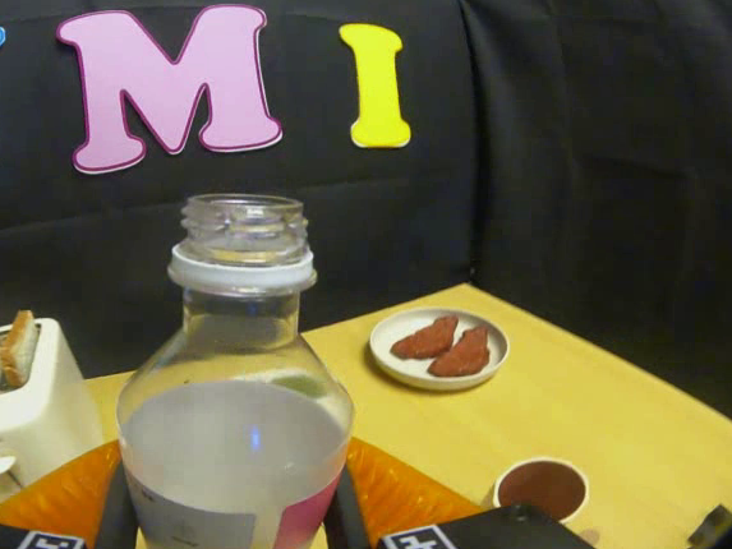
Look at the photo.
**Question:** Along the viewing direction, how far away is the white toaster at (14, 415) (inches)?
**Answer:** Around 7.7 inches

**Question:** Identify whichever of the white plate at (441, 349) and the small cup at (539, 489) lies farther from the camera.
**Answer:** The white plate

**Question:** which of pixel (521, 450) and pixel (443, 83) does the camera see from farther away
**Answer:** Pixel (443, 83)

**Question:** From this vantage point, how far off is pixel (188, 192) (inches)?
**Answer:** Around 23.4 inches

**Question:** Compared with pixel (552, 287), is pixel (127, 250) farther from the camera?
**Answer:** No

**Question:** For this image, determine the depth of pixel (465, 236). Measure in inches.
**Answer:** Around 43.7 inches

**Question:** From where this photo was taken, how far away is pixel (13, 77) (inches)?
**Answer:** Around 14.5 inches

